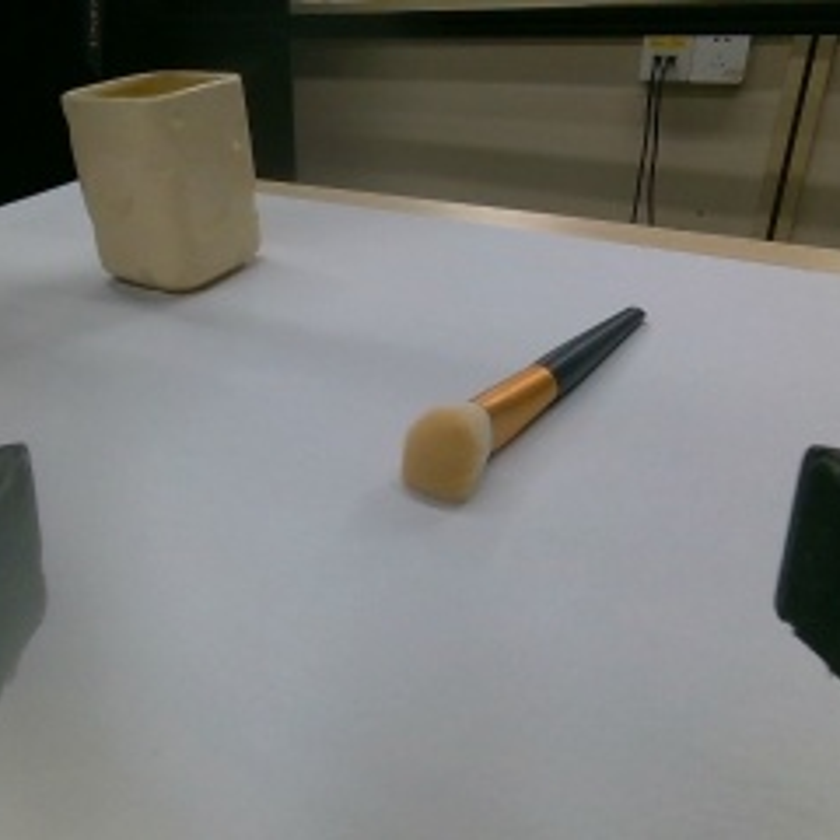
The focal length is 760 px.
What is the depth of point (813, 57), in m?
1.227
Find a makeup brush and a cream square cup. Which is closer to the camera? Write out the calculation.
Makeup brush: pixel (460, 432), depth ≈ 25.6 cm
Cream square cup: pixel (155, 124), depth ≈ 38.7 cm
Depths: 25.6 < 38.7
Closer: makeup brush
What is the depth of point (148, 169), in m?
0.398
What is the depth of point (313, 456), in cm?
29.2
